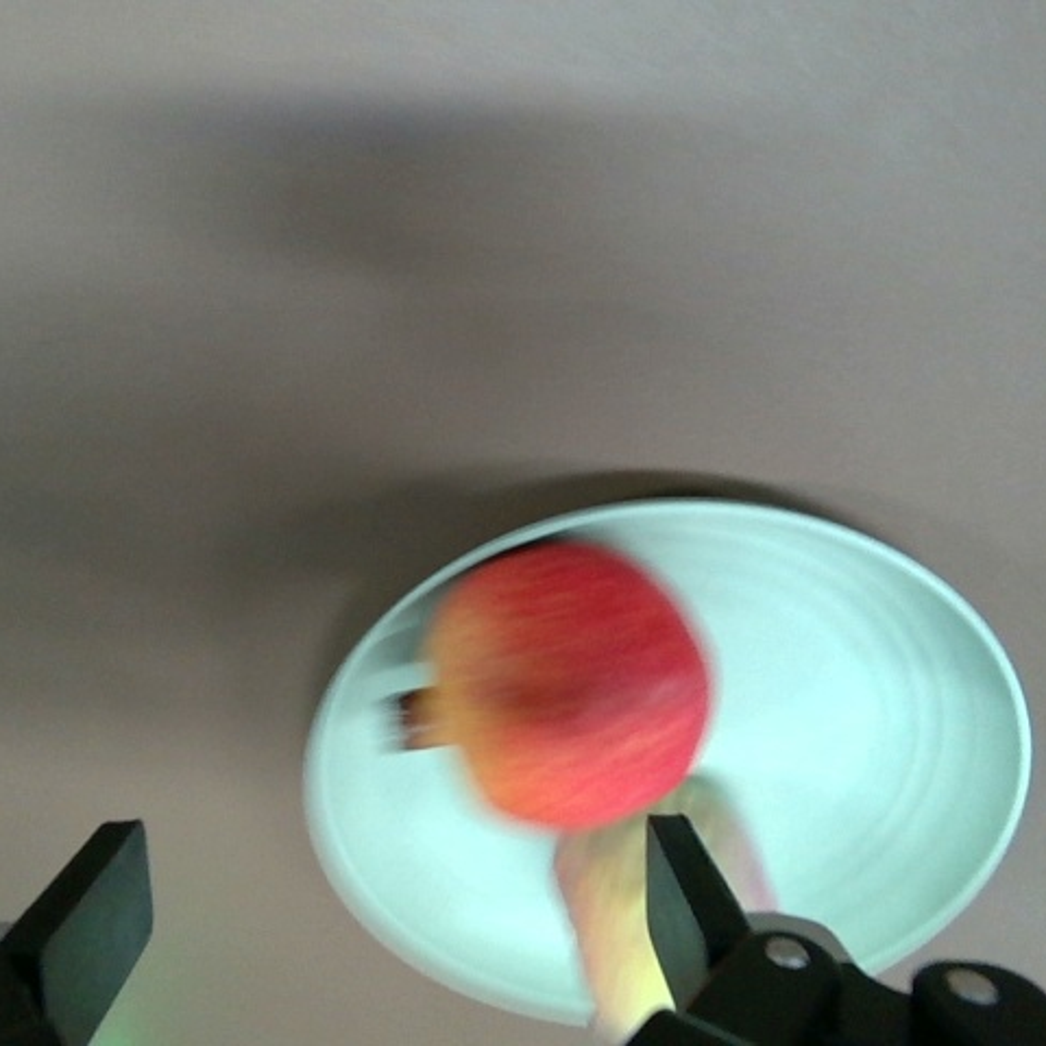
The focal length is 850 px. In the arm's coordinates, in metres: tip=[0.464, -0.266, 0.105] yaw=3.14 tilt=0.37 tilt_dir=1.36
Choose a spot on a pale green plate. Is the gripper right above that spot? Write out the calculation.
Pale green plate: at (868, 746)
Spot straight below the gripper: (440, 577)
Error right in the picture ≈ 0.142 m
Error up in the picture ≈ -0.066 m
Picture right, in the arm's axes = (cos(yaw), sin(yaw)) = (cos(3.14), sin(3.14)) = (-1.000, 0.002)
Picture up, in the arm's axes = (-sin(yaw), cos(yaw)) = (-0.002, -1.000)
Move = error right * picture right + error up * picture up = 0.142 * (-1.000, 0.002) + (-0.066) * (-0.002, -1.000) = (-0.142, 0.066) m
New position = tip + move = (0.464, -0.266) + (-0.142, 0.066) = (0.322, -0.200) m
Length of the move = sqrt((-0.142)^2 + 0.066^2) = 0.157 m
Lined up (within 0.02 m)? 0.157 >= 0.02, so no
